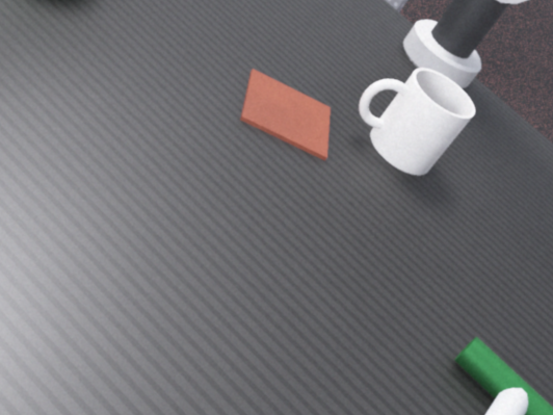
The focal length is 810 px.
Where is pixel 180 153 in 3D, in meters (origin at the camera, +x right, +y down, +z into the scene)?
(-0.081, -0.046, 0.691)

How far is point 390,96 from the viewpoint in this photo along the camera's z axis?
0.957m

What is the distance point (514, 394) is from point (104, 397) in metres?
0.328

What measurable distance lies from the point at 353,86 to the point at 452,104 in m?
0.121

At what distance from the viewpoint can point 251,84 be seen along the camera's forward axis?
2.674 feet

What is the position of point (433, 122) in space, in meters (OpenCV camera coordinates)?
(0.157, -0.085, 0.810)

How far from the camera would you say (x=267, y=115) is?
2.590 feet

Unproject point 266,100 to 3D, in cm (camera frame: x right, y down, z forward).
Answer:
(-1.0, -10.6, 80.9)

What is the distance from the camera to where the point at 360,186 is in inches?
31.05

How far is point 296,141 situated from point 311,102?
0.271ft

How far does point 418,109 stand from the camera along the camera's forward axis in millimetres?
811

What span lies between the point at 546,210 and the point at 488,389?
1.162 ft

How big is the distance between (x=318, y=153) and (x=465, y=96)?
0.599 feet

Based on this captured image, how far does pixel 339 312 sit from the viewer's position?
0.645 m

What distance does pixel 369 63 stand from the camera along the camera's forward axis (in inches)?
39.02

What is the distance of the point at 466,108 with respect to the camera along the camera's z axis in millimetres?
849

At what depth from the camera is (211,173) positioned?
2.271 ft

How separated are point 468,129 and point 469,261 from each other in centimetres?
26.0
